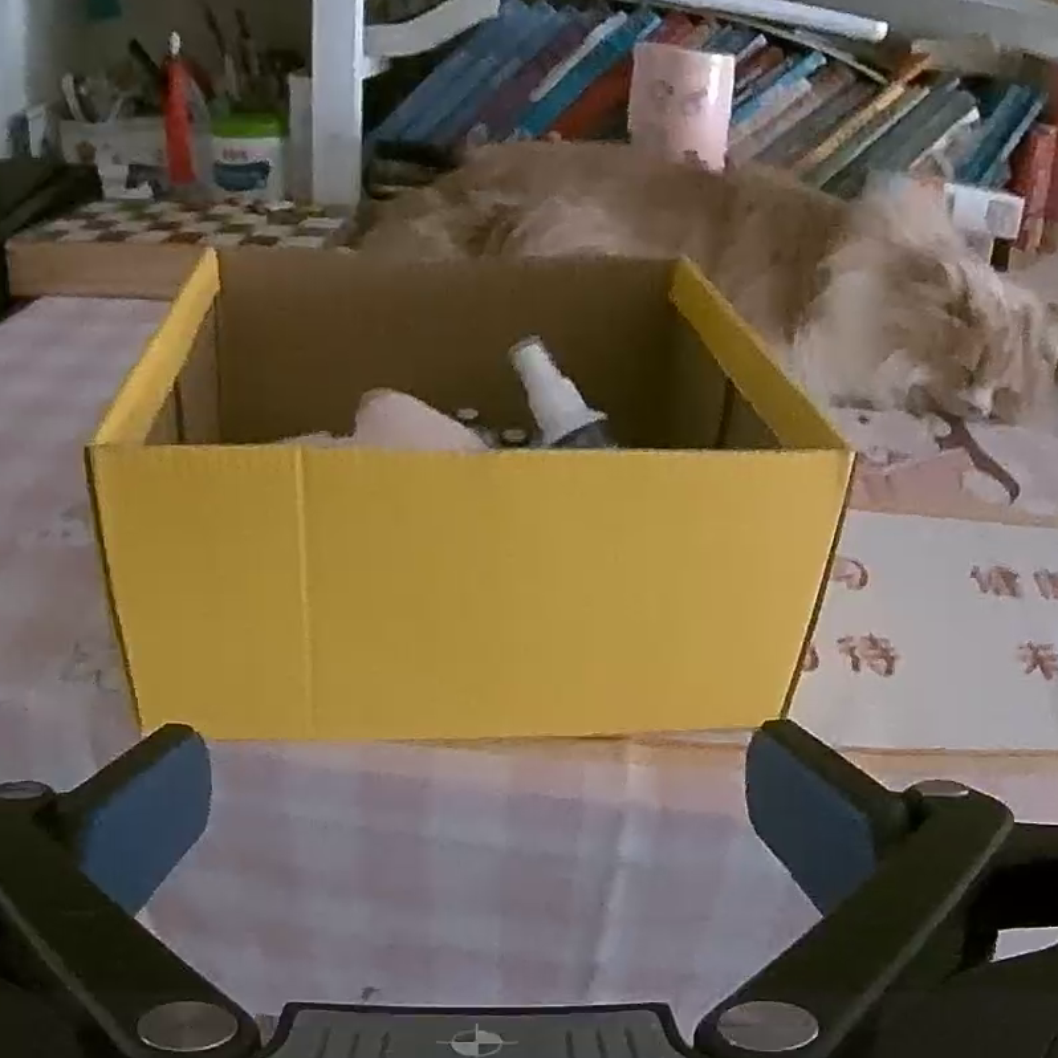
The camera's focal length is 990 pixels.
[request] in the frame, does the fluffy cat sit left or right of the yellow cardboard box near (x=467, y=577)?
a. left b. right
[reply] b. right
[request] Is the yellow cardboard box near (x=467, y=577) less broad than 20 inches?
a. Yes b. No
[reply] a. Yes
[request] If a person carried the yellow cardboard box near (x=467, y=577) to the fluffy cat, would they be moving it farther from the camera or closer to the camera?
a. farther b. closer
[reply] a. farther
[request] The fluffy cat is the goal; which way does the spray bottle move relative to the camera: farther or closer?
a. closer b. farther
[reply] b. farther
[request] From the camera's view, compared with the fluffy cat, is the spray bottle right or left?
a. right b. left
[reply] b. left
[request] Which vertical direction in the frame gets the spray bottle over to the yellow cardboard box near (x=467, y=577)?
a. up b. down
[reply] b. down
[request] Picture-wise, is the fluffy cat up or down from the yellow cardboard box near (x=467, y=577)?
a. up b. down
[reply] a. up
